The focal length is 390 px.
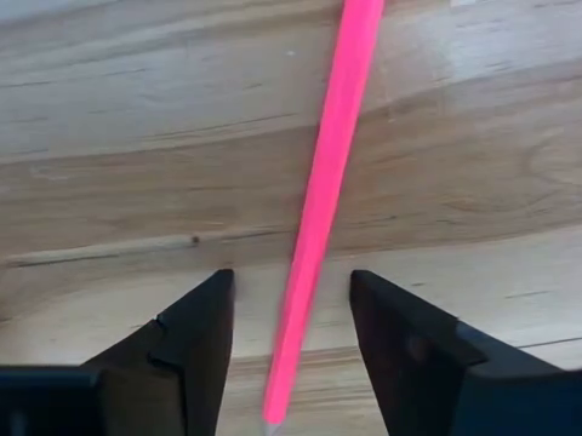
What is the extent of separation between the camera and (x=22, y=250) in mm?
100

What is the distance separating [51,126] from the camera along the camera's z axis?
3.39 inches

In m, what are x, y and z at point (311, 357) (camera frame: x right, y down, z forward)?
(0.006, 0.042, 0.118)

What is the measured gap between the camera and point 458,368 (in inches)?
2.42

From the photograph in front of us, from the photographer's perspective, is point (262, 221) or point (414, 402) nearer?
point (414, 402)

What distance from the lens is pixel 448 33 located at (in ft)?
0.27

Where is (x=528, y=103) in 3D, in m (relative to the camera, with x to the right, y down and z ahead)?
(0.051, -0.025, 0.088)

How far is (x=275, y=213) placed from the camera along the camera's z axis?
0.10 meters

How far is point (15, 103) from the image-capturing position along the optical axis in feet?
0.28

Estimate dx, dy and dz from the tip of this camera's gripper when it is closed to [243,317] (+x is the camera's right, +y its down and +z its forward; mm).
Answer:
(-16, 8, 1)

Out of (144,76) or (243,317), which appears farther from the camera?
(243,317)

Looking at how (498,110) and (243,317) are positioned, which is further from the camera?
(243,317)

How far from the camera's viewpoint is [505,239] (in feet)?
0.34

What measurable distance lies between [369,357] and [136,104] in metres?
0.08

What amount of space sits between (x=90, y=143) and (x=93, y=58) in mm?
19

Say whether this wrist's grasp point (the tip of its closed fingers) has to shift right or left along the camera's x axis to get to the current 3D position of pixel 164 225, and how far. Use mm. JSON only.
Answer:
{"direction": "left", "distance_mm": 35}

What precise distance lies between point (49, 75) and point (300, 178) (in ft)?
0.20

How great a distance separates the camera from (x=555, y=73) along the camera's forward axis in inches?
3.36

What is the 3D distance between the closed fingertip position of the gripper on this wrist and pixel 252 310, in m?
0.01

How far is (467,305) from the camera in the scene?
11.1 centimetres

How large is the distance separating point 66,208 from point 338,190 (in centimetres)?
6.8

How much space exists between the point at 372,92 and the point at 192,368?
6.5 centimetres

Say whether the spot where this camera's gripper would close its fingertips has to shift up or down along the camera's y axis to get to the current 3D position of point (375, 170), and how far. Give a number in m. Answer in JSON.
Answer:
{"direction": "up", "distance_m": 0.031}

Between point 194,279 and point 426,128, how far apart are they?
6.9 centimetres

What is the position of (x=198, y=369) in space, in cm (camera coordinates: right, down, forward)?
(-1.5, 2.5, 6.3)
